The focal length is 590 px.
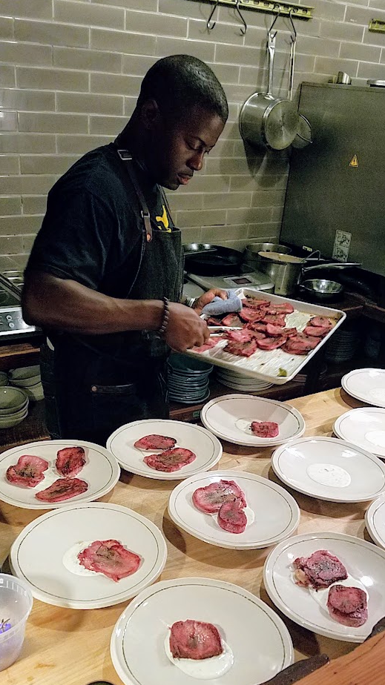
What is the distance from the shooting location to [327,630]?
1049 mm

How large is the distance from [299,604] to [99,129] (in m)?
2.73

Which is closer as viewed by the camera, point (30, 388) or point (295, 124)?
point (30, 388)

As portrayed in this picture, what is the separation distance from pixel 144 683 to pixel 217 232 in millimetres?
3189

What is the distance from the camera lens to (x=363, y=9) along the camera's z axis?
3.95m

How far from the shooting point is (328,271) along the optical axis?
371 centimetres

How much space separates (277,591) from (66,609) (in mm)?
399

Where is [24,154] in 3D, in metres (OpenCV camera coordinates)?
(-0.85, -0.96, 3.00)

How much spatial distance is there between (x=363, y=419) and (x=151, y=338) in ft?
2.56

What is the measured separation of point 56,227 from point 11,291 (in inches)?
53.1

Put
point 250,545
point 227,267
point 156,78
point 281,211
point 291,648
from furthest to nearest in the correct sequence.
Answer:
1. point 281,211
2. point 227,267
3. point 156,78
4. point 250,545
5. point 291,648

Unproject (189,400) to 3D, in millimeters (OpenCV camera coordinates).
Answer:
(-15, 297, 3000)

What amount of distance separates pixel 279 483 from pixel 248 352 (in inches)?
24.3

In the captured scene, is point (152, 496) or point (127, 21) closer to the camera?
point (152, 496)

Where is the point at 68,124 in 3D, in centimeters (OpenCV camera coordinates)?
(-65, -114, 308)

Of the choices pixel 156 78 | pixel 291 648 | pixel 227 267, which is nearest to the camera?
pixel 291 648

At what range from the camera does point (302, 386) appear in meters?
3.41

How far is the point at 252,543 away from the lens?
126cm

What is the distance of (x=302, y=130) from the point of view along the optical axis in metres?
3.79

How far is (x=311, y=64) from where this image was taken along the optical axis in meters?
3.85

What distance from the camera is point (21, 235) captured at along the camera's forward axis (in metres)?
3.12

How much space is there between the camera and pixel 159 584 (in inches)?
43.9
